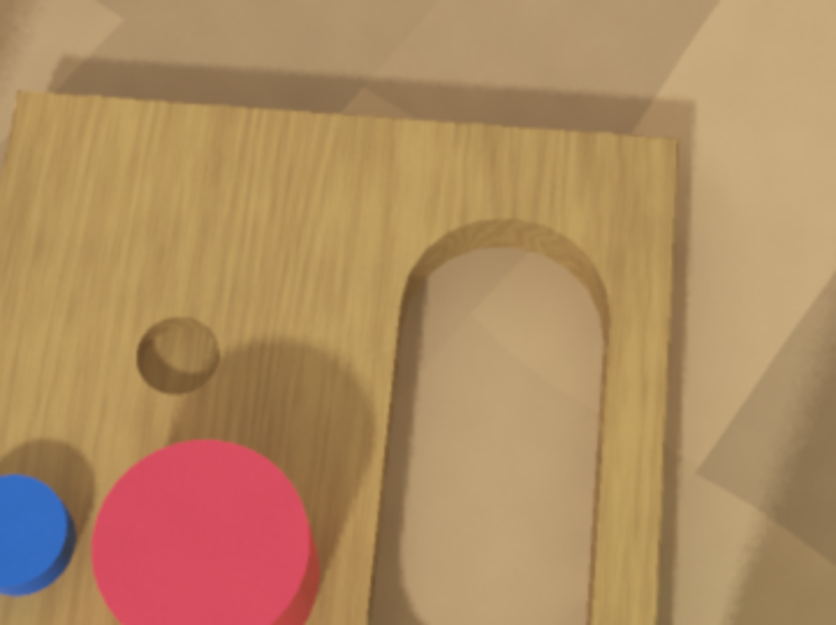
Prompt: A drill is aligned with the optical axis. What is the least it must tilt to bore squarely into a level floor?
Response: 23 deg

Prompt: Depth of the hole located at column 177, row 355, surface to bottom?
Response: 0.2 inches

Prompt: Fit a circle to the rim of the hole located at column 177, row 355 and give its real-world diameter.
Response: 0.6 inches

